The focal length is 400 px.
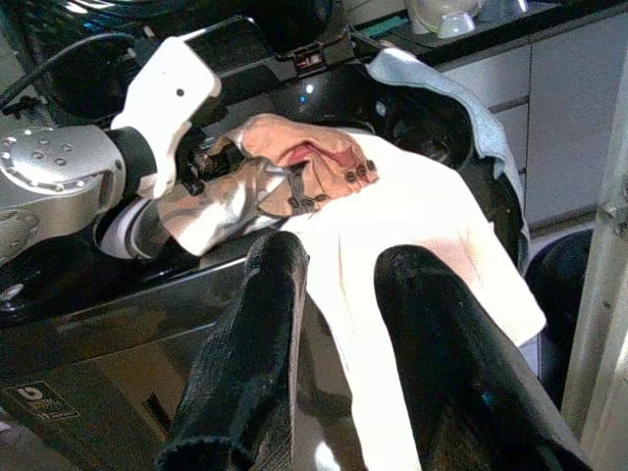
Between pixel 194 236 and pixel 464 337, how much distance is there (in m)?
0.375

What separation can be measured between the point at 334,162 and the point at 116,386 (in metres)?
0.329

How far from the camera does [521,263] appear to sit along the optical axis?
436 mm

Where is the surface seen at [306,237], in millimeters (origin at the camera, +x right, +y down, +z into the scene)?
(-8, 9, 370)

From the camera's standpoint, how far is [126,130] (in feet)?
0.903

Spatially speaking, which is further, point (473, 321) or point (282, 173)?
point (282, 173)

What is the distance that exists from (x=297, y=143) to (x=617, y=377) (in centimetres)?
42.0

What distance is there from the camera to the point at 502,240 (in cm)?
41.5

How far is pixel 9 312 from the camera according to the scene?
391 millimetres

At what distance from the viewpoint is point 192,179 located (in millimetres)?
392

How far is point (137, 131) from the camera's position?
28.0 centimetres

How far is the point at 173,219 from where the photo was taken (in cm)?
41.4

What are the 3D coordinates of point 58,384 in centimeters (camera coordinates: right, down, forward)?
(-26.7, 16.3, 40.8)

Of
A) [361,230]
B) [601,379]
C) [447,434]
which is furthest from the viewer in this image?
[601,379]

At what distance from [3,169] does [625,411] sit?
600 mm

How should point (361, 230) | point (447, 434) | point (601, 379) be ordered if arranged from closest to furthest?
point (447, 434) → point (361, 230) → point (601, 379)

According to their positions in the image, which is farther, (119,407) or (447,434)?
(119,407)

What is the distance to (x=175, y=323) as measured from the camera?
1.258ft

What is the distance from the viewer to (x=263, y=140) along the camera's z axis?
380 millimetres

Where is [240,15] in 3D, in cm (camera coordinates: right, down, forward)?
(-11.0, -31.5, 58.5)

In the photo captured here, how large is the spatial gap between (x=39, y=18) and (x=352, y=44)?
455 mm

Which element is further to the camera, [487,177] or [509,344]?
[487,177]

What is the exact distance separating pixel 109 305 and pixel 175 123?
0.649 ft
